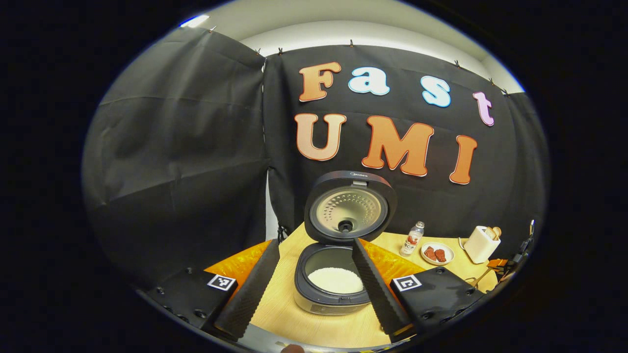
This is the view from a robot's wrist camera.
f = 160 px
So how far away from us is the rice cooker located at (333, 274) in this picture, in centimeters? 40.6 cm
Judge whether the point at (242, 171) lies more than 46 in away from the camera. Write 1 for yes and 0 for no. 0
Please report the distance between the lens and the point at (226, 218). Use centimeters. 80.2 cm
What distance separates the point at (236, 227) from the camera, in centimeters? 89.0 cm
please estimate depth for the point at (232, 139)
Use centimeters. 78.1 cm
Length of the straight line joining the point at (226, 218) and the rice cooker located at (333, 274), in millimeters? 704 mm
